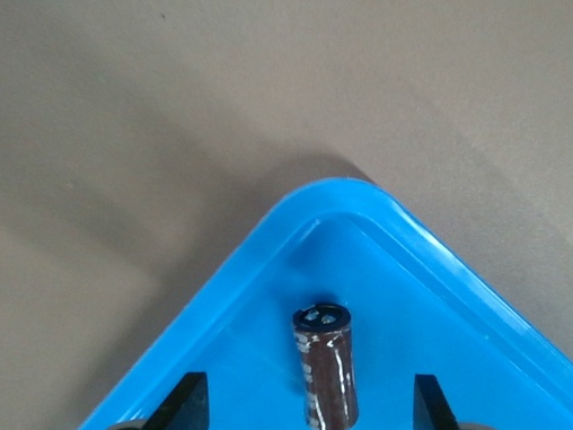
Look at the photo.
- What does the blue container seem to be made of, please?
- It seems to be made of smooth, glossy plastic.
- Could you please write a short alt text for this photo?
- A dark cylindrical capacitor stands in the corner of a blue tray, between two black gripper fingers.
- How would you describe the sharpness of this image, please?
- Slightly soft and grainy
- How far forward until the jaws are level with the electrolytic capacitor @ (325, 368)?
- Still 4.2 centimeters.
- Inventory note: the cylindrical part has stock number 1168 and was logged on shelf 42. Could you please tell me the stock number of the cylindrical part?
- 1168
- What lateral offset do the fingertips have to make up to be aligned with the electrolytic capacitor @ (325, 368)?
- Around 0.5 centimeters right.
